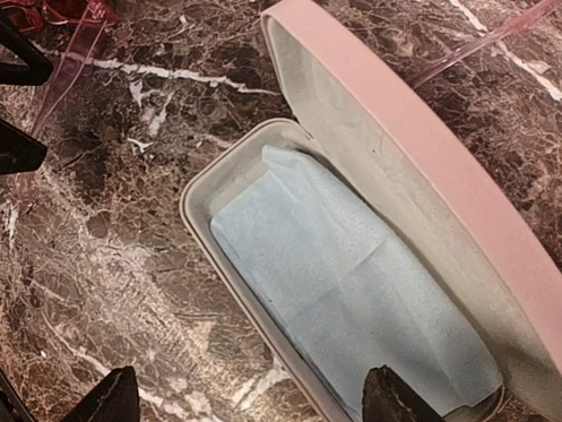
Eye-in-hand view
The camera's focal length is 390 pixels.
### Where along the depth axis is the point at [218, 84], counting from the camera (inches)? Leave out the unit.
8.0

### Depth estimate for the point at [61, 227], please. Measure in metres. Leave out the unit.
0.206

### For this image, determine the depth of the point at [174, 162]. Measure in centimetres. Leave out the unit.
19.8

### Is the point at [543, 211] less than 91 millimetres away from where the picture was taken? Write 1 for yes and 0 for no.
0

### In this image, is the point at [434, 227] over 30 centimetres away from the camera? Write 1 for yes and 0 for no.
0

